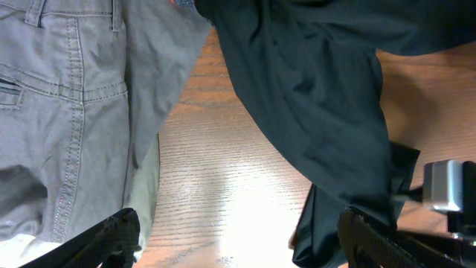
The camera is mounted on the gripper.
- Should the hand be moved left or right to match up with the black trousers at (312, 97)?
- right
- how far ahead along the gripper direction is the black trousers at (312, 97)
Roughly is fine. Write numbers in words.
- twenty-one centimetres
